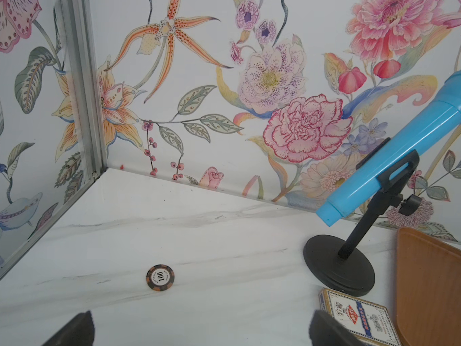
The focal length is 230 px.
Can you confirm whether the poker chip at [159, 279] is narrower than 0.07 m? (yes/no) yes
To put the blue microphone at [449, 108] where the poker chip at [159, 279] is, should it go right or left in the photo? left
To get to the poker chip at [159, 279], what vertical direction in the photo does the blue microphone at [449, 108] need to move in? down
